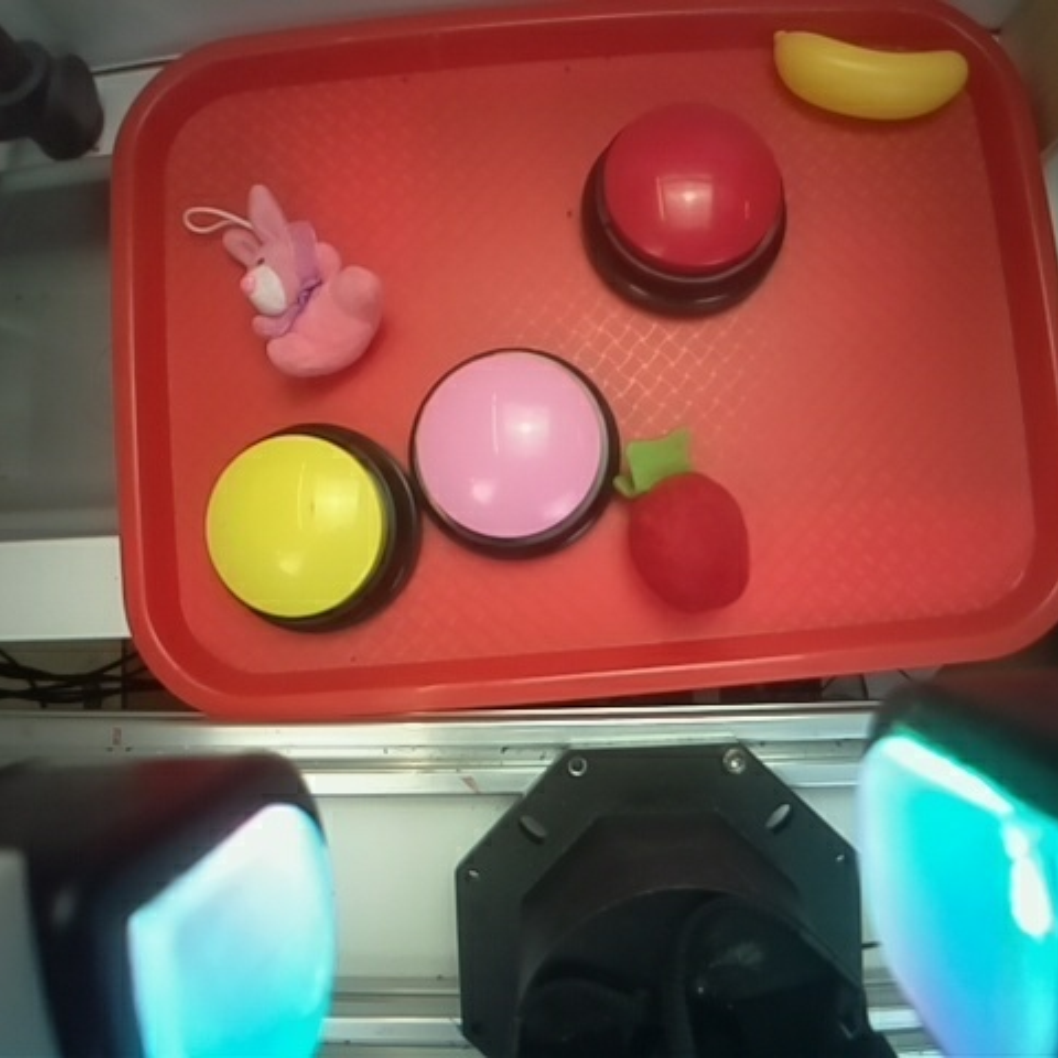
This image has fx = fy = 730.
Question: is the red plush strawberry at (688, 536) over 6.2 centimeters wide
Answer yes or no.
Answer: no

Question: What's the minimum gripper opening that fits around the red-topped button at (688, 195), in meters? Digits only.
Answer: 0.079

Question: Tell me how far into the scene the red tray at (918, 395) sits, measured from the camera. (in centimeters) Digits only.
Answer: 32.0

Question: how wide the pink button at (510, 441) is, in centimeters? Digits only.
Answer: 8.1

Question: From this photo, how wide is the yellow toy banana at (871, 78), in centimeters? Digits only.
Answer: 3.0

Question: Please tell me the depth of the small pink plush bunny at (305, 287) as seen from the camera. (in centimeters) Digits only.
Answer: 28.6

